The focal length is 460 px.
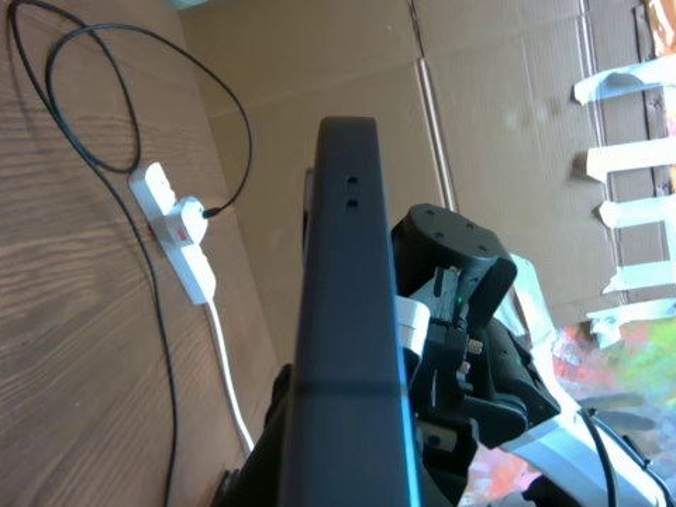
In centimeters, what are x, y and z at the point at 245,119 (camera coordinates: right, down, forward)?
(-18.7, -27.1, 91.4)

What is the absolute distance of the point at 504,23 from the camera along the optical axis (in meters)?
0.866

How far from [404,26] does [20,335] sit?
32.30 inches

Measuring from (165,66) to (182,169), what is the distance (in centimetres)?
19.0

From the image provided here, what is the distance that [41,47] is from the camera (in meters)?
0.435

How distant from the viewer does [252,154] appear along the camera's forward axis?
0.928 m

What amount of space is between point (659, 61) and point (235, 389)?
96.7 cm

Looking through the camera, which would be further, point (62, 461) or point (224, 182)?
point (224, 182)

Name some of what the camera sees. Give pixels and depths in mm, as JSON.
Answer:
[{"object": "cardboard wall", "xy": [485, 85], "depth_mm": 890}]

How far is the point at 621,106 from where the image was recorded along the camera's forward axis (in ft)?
2.921

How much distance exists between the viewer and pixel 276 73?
0.907 meters

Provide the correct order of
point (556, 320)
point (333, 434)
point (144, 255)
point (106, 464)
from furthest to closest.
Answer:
1. point (556, 320)
2. point (144, 255)
3. point (106, 464)
4. point (333, 434)

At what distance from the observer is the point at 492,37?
0.872 meters

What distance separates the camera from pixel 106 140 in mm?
515

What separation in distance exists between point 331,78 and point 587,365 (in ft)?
2.700

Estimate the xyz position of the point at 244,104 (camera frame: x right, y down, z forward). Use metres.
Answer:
(-0.192, -0.302, 0.924)

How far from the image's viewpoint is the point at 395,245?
0.272m

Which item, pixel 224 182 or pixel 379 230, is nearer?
pixel 379 230
